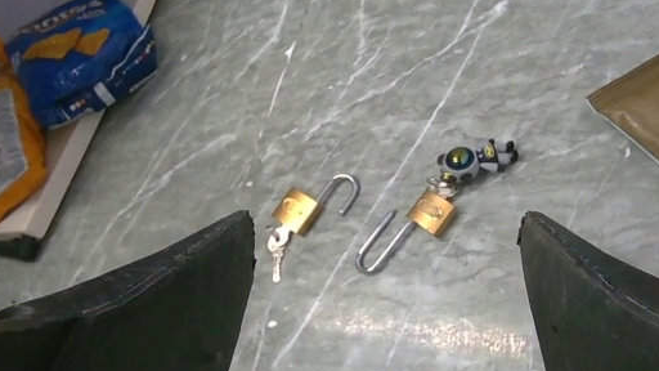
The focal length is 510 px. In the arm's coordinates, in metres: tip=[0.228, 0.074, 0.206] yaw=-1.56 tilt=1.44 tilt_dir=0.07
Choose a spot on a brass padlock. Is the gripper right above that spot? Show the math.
Brass padlock: pixel (430, 213)
Spot straight below the gripper: (539, 347)
Offset right in the image ≈ -0.064 m
Offset up in the image ≈ 0.097 m
Image right, in the arm's axes = (cos(yaw), sin(yaw)) = (cos(-1.56), sin(-1.56)) = (0.011, -1.000)
Image up, in the arm's axes = (-sin(yaw), cos(yaw)) = (1.000, 0.011)
Move = offset right × image right + offset up × image up = -0.064 × (0.011, -1.000) + 0.097 × (1.000, 0.011) = (0.096, 0.065) m
Target = tip + move = (0.228, 0.074) + (0.096, 0.065) = (0.324, 0.139) m
Length of the move = √(0.096² + 0.065²) = 0.116 m
Lined up (within 0.02 m)? 0.116 ≥ 0.02, so no
